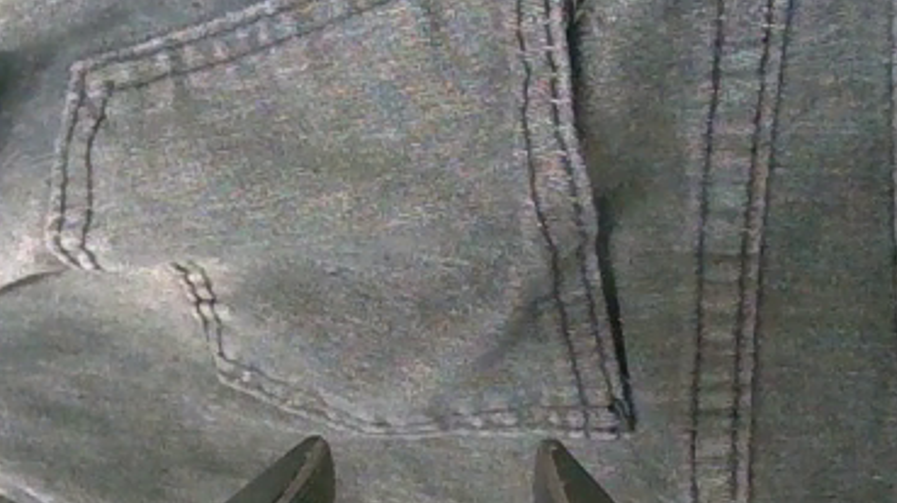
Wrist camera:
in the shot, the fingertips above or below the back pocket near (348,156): below
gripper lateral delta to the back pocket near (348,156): left by 20 mm
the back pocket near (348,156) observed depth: 202 mm
